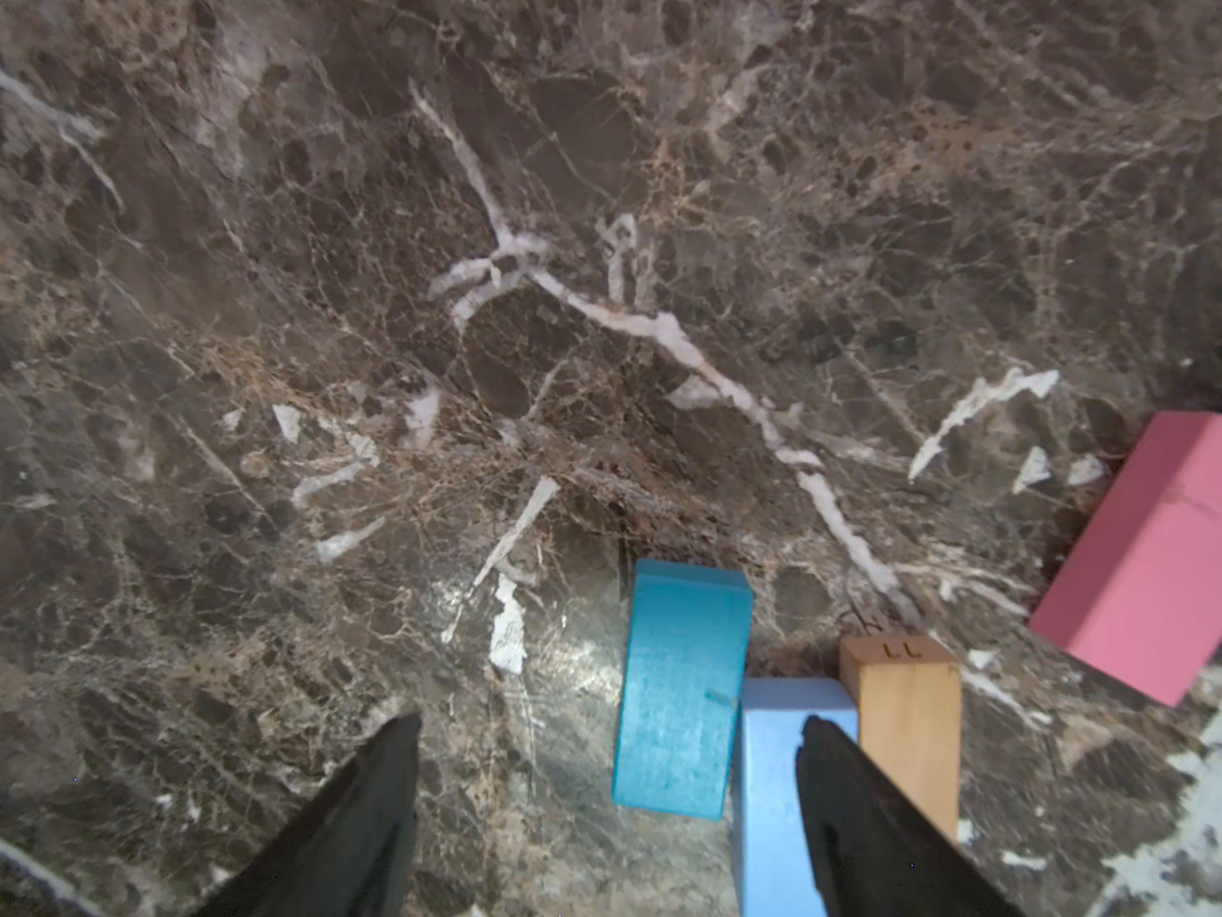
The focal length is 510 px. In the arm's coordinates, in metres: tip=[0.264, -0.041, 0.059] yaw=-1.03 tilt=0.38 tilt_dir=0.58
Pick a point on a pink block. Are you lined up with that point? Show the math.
Pink block: at (1212, 494)
Going straight down, the gripper lands at: (611, 630)
Gap right in the image ≈ 0.137 m
Gap up in the image ≈ 0.040 m
Image right, in the arm's axes = (cos(yaw), sin(yaw)) = (cos(-1.03), sin(-1.03)) = (0.515, -0.857)
Image up, in the arm's axes = (-sin(yaw), cos(yaw)) = (0.857, 0.515)
Move = gap right × image right + gap up × image up = 0.137 × (0.515, -0.857) + 0.040 × (0.857, 0.515) = (0.105, -0.097) m
Goal = tip + move = (0.264, -0.041) + (0.105, -0.097) = (0.369, -0.138) m
Length of the move = √(0.105² + (-0.097)²) = 0.143 m
Lined up (within 0.02 m)? 0.143 ≥ 0.02, so no
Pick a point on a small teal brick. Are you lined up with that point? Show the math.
Small teal brick: at (693, 603)
Going straight down, the gripper lands at: (611, 630)
Gap right in the image ≈ 0.021 m
Gap up in the image ≈ 0.013 m
Image right, in the arm's axes = (cos(yaw), sin(yaw)) = (cos(-1.03), sin(-1.03)) = (0.515, -0.857)
Image up, in the arm's axes = (-sin(yaw), cos(yaw)) = (0.857, 0.515)
Move = gap right × image right + gap up × image up = 0.021 × (0.515, -0.857) + 0.013 × (0.857, 0.515) = (0.022, -0.011) m
Goal = tip + move = (0.264, -0.041) + (0.022, -0.011) = (0.286, -0.052) m
Length of the move = √(0.022² + (-0.011)²) = 0.025 m
Lined up (within 0.02 m)? 0.025 ≥ 0.02, so no
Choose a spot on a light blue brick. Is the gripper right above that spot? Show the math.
Light blue brick: at (774, 883)
Going straight down, the gripper lands at: (611, 630)
Gap right in the image ≈ 0.044 m
Gap up in the image ≈ -0.059 m
Image right, in the arm's axes = (cos(yaw), sin(yaw)) = (cos(-1.03), sin(-1.03)) = (0.515, -0.857)
Image up, in the arm's axes = (-sin(yaw), cos(yaw)) = (0.857, 0.515)
Move = gap right × image right + gap up × image up = 0.044 × (0.515, -0.857) + (-0.059) × (0.857, 0.515) = (-0.028, -0.068) m
Goal = tip + move = (0.264, -0.041) + (-0.028, -0.068) = (0.236, -0.109) m
Length of the move = √((-0.028)² + (-0.068)²) = 0.074 m
Lined up (within 0.02 m)? 0.074 ≥ 0.02, so no
